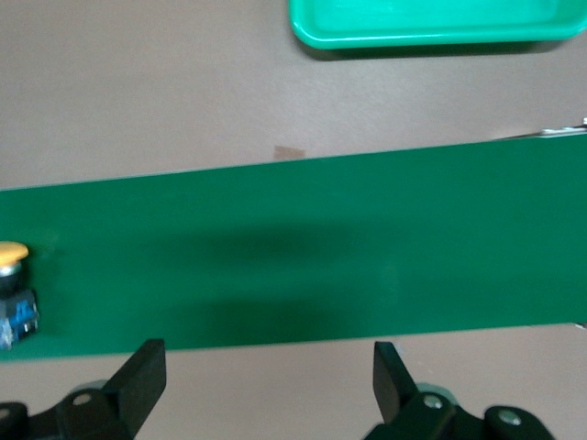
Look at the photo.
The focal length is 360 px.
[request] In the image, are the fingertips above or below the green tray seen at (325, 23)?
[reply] below
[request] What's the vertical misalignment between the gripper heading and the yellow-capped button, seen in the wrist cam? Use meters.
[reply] up 0.023 m
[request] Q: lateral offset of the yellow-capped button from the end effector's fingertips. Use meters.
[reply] left 0.209 m
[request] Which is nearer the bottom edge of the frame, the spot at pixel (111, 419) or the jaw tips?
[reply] the spot at pixel (111, 419)
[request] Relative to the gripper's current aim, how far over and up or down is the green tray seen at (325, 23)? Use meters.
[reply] right 0.039 m and up 0.218 m
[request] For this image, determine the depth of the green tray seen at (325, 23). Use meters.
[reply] 0.316 m
